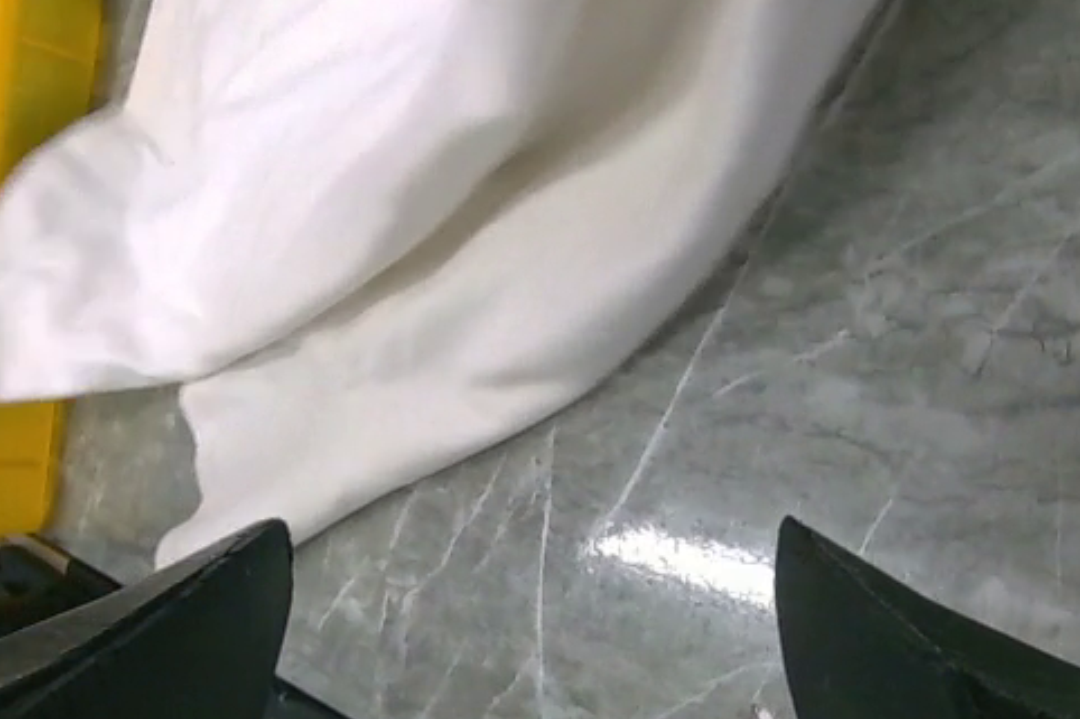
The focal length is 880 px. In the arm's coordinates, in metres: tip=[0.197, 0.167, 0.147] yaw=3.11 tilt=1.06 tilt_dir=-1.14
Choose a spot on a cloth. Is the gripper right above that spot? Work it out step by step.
Cloth: pixel (424, 157)
Going straight down, the gripper lands at: (840, 506)
Offset right in the picture: about -0.105 m
Offset up in the picture: about 0.108 m
Picture right, in the arm's axes = (cos(yaw), sin(yaw)) = (cos(3.11), sin(3.11)) = (-1.000, 0.032)
Picture up, in the arm's axes = (-sin(yaw), cos(yaw)) = (-0.032, -1.000)
Move = offset right * picture right + offset up * picture up = -0.105 * (-1.000, 0.032) + 0.108 * (-0.032, -1.000) = (0.102, -0.111) m
New position = tip + move = (0.197, 0.167) + (0.102, -0.111) = (0.299, 0.056) m
Distance to move = sqrt(0.102^2 + (-0.111)^2) = 0.151 m
Lined up (within 0.02 m)? 0.151 >= 0.02, so no
